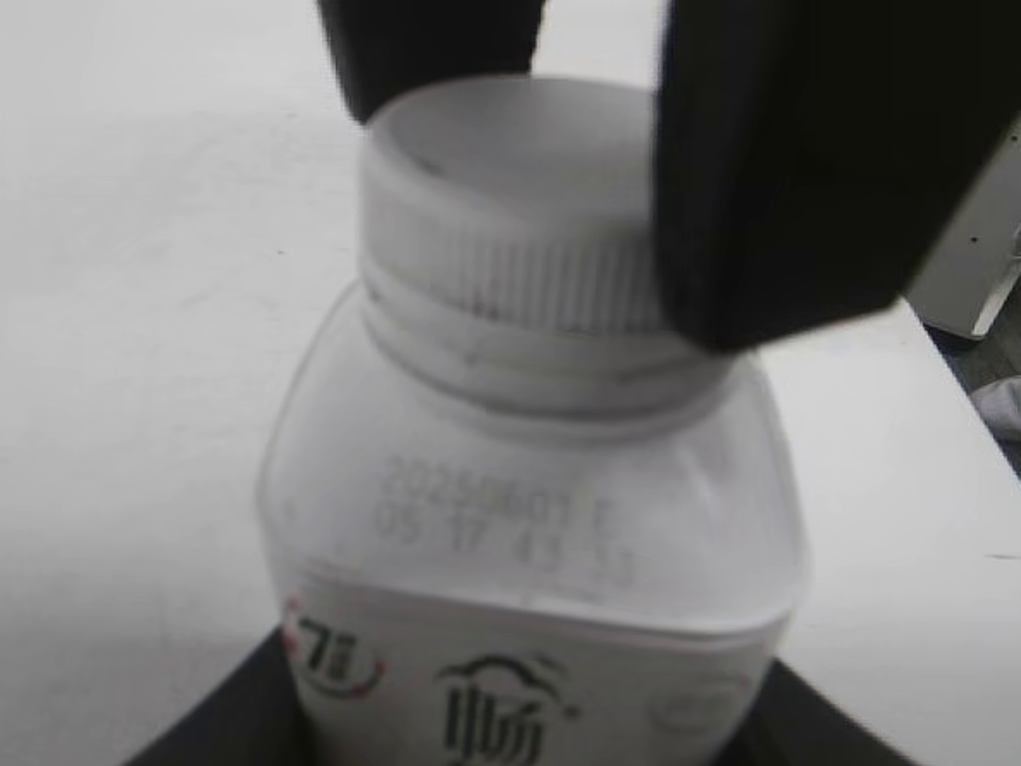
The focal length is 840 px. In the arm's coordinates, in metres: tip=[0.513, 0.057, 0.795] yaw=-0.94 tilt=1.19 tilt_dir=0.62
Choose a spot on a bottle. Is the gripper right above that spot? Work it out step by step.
Bottle: at (529, 512)
Going straight down, the gripper lands at: (499, 763)
Error right in the image ≈ 0.000 m
Error up in the image ≈ -0.017 m (measured in the arm's xy plane; from this camera angle, the point appears above the landing spot)
Image right, in the arm's axes = (cos(yaw), sin(yaw)) = (cos(-0.94), sin(-0.94)) = (0.590, -0.808)
Image up, in the arm's axes = (-sin(yaw), cos(yaw)) = (0.808, 0.590)
Move = error right · image right + error up · image up = 0.000 · (0.590, -0.808) + (-0.017) · (0.808, 0.590) = (-0.014, -0.010) m
Goal = tip + move = (0.513, 0.057) + (-0.014, -0.010) = (0.499, 0.047) m
Length of the move = √((-0.014)² + (-0.010)²) = 0.017 m
Lined up (within 0.02 m)? 0.017 < 0.02, so yes
